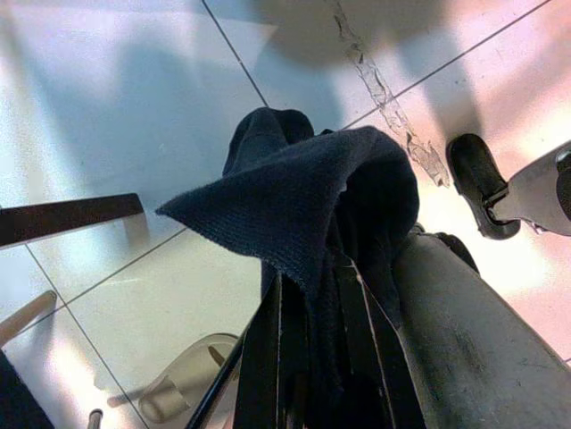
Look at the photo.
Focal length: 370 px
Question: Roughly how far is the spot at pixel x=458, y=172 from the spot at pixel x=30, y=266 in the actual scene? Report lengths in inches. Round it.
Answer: 34 inches

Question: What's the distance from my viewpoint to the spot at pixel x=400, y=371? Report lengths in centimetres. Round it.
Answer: 7 centimetres

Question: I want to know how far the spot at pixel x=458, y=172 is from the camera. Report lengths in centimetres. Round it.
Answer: 62 centimetres

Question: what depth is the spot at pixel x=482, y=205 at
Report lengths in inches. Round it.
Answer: 24 inches

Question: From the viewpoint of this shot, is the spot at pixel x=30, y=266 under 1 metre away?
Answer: yes

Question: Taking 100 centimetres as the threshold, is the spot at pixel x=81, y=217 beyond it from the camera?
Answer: no

